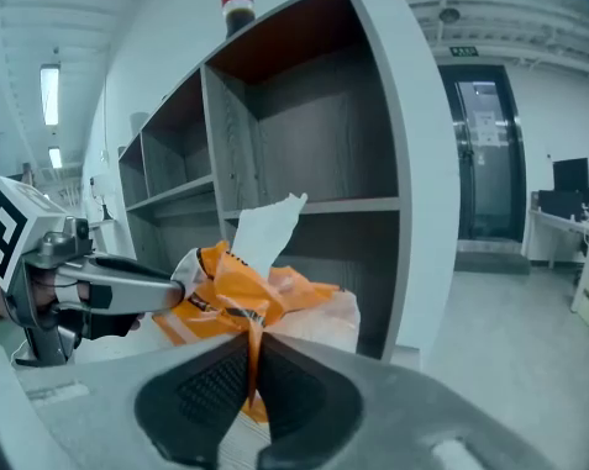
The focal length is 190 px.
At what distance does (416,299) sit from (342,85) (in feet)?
1.25

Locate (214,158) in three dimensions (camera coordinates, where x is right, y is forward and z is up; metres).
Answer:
(-0.124, 0.266, 0.124)

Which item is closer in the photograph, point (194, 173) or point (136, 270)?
point (136, 270)

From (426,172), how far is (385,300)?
22.0 centimetres

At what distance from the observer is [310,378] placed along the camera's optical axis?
0.07 m

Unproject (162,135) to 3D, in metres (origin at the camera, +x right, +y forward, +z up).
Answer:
(-0.378, 0.425, 0.305)

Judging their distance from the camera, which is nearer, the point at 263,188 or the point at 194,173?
the point at 263,188

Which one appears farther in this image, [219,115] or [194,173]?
[194,173]

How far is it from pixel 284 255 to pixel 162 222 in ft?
1.95

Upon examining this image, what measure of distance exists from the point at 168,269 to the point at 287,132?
0.78 m

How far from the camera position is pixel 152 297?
12.0 cm

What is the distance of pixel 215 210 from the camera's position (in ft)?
1.58

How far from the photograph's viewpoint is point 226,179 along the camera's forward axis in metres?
0.29

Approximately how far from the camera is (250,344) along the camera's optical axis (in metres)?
0.10

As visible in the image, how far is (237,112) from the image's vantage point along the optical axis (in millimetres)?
306

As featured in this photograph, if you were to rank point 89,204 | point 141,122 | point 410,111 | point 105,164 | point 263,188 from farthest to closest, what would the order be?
point 89,204 > point 105,164 > point 141,122 > point 263,188 > point 410,111

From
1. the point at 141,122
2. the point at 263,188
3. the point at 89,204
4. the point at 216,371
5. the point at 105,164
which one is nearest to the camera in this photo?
the point at 216,371

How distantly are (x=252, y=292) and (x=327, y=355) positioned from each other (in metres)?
0.05

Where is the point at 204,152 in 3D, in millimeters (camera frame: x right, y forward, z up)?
(-243, 451, 234)

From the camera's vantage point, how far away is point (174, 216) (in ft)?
1.95

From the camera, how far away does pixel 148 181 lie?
1.335ft

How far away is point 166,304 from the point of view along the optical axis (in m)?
0.13

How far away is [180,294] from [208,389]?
108 millimetres
